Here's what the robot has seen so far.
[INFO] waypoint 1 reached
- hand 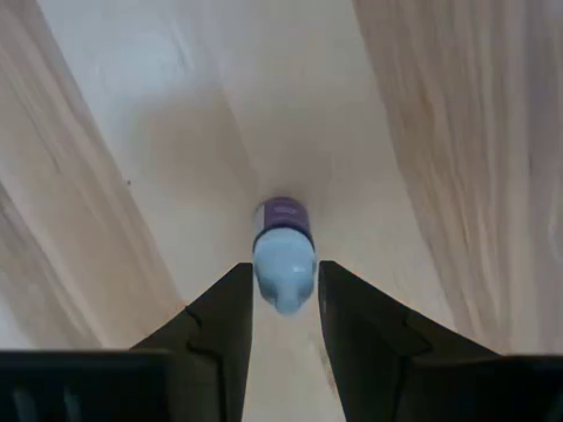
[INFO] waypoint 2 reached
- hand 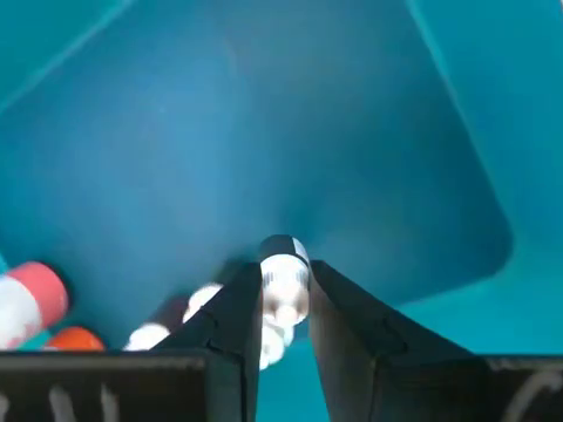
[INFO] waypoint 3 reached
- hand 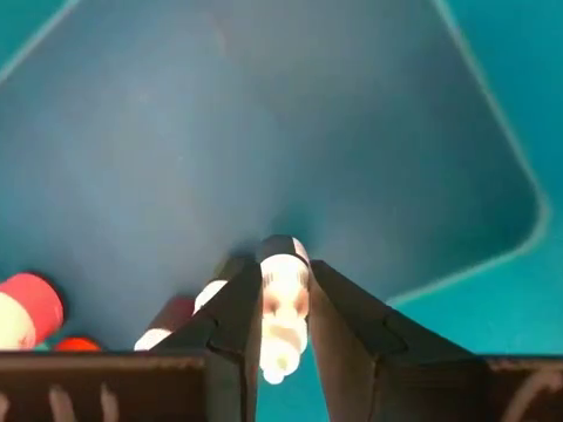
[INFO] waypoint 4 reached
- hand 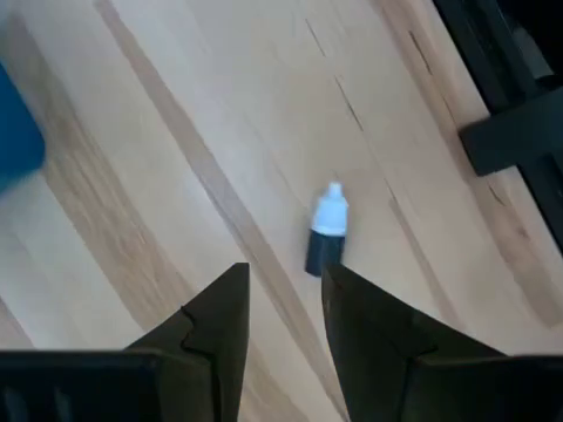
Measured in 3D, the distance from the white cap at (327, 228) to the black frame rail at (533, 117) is 10 cm.
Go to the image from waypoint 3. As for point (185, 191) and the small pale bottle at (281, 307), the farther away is point (185, 191).
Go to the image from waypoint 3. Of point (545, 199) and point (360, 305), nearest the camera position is point (360, 305).
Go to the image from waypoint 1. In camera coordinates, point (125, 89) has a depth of 12 cm.
